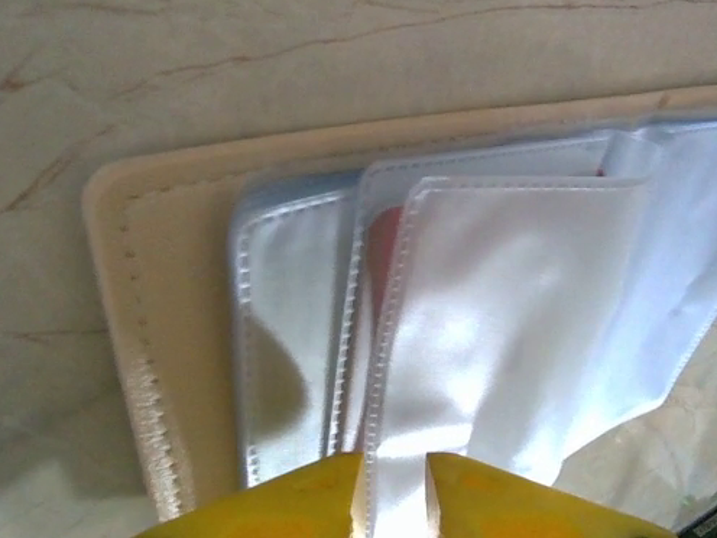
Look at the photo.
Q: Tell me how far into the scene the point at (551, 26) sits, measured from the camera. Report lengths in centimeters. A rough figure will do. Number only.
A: 9
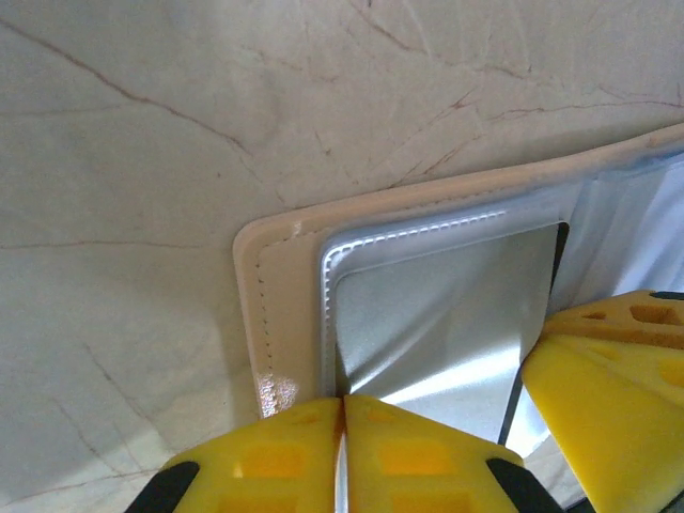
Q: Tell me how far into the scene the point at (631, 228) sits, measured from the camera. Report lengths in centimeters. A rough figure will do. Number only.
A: 12
